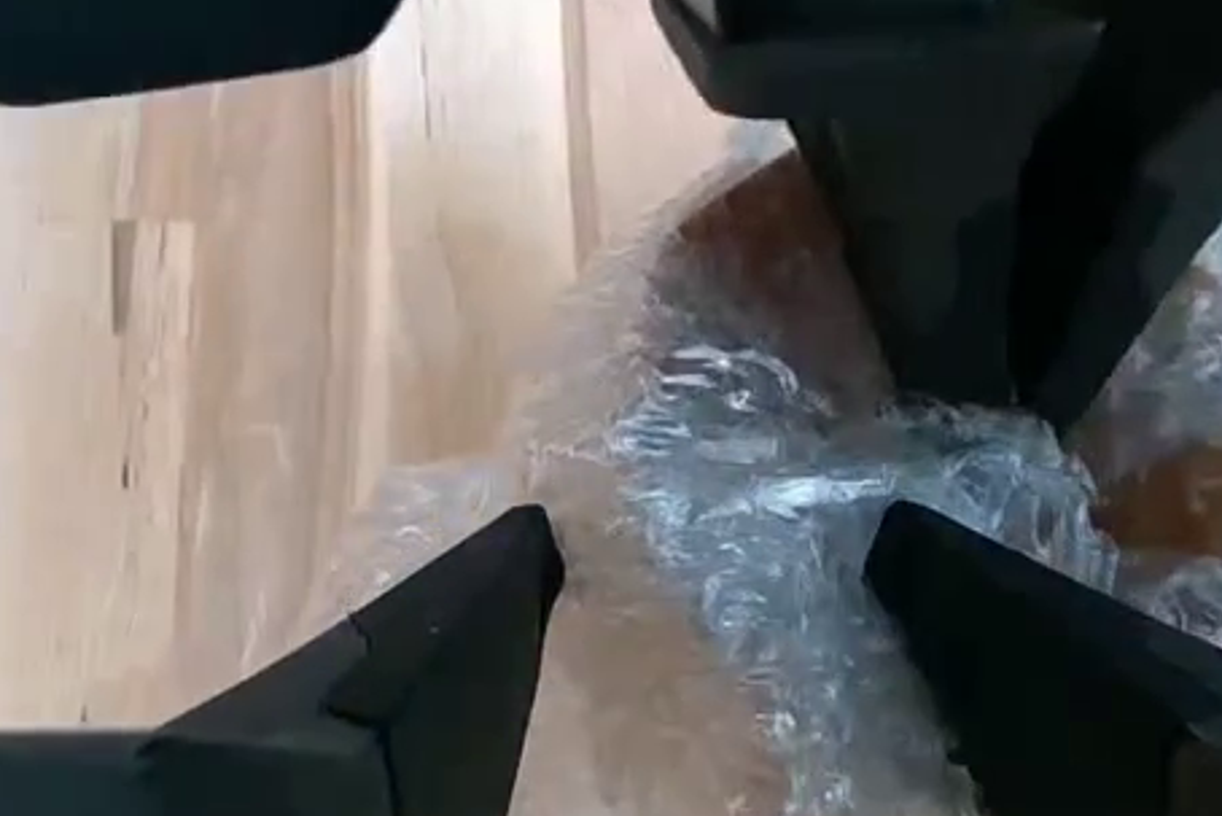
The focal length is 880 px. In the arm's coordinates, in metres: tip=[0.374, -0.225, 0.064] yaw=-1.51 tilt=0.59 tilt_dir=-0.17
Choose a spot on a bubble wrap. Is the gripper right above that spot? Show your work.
Bubble wrap: at (736, 750)
Going straight down, the gripper lands at: (725, 546)
Gap right in the image ≈ 0.000 m
Gap up in the image ≈ -0.024 m
Image right, in the arm's axes = (cos(yaw), sin(yaw)) = (cos(-1.51), sin(-1.51)) = (0.061, -0.998)
Image up, in the arm's axes = (-sin(yaw), cos(yaw)) = (0.998, 0.061)
Move = gap right × image right + gap up × image up = 0.000 × (0.061, -0.998) + (-0.024) × (0.998, 0.061) = (-0.024, -0.001) m
New position = tip + move = (0.374, -0.225) + (-0.024, -0.001) = (0.350, -0.226) m
Length of the move = √((-0.024)² + (-0.001)²) = 0.024 m
Lined up (within 0.02 m)? 0.024 ≥ 0.02, so no
